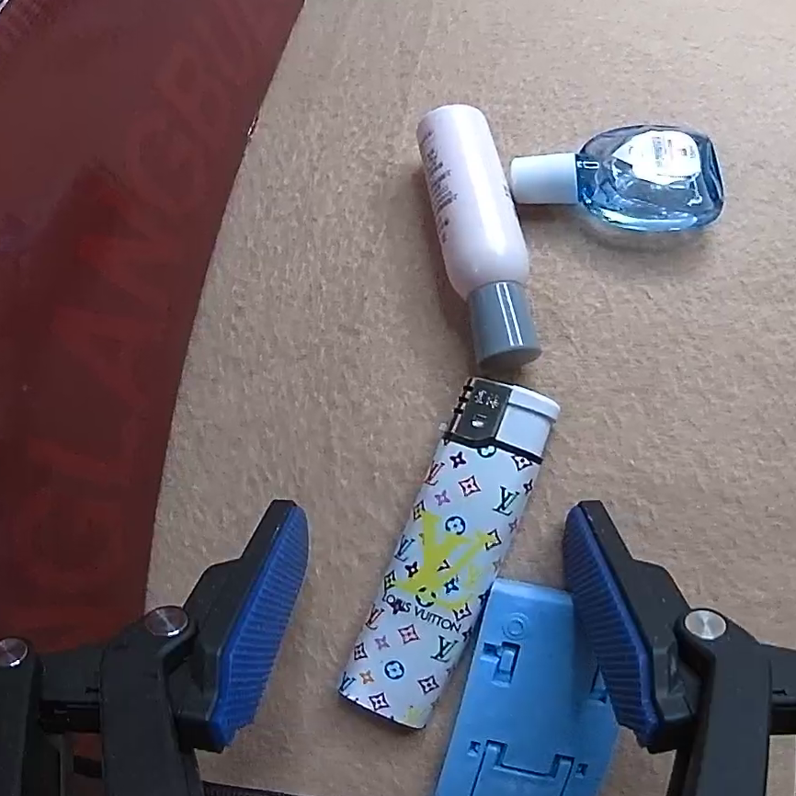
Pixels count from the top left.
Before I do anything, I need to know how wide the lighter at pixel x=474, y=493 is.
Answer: 0.9 inches
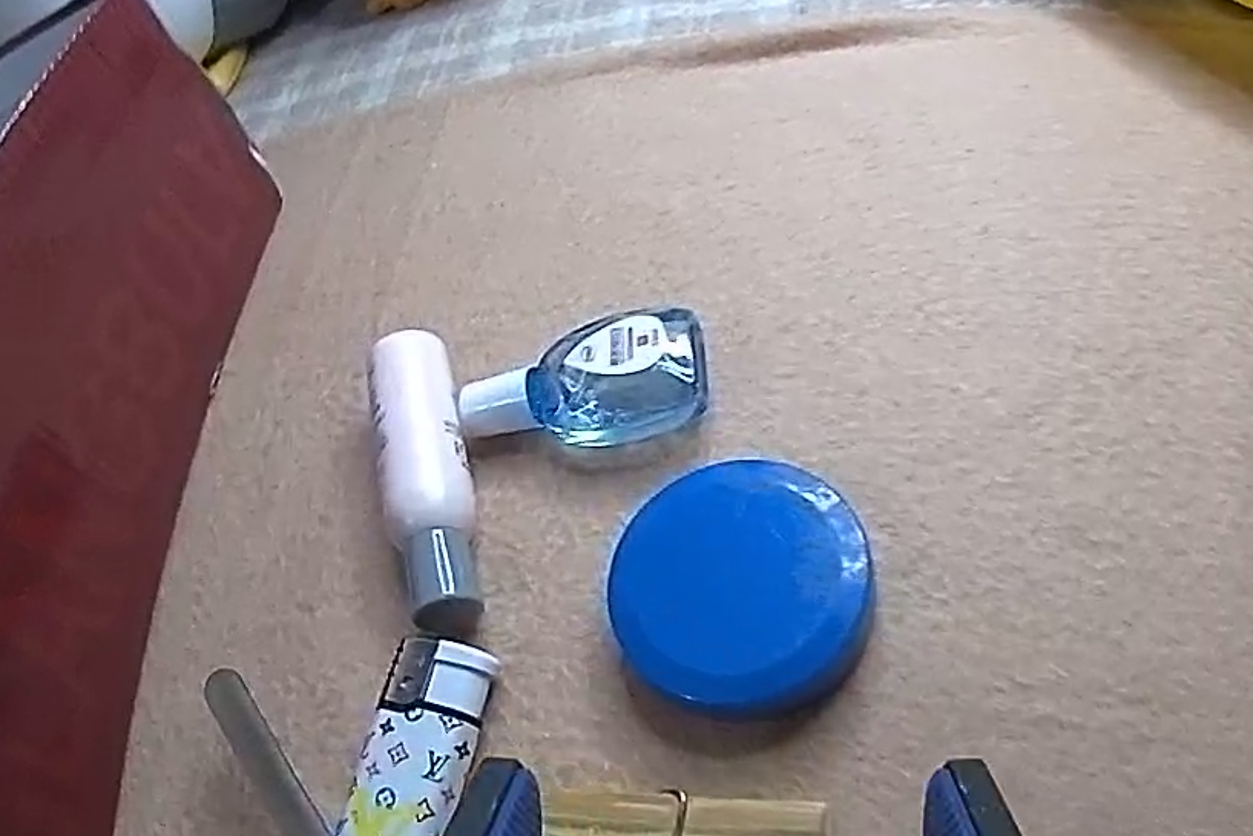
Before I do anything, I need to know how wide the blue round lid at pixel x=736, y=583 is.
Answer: 2.0 inches
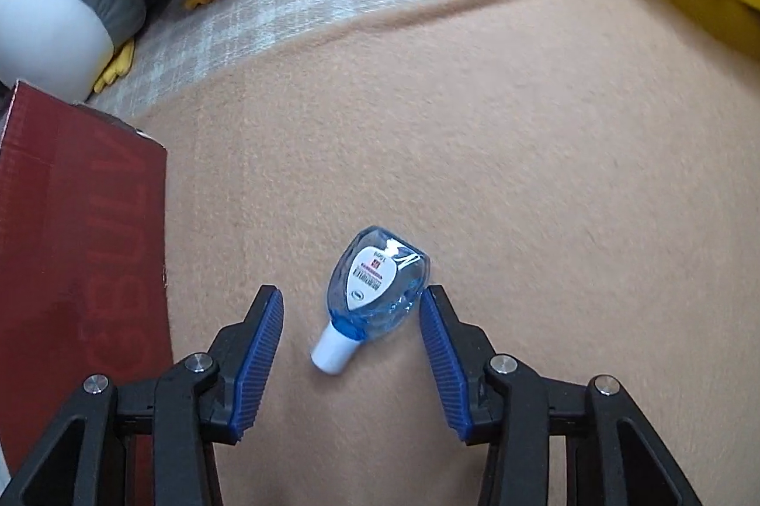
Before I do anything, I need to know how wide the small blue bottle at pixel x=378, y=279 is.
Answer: 1.1 inches
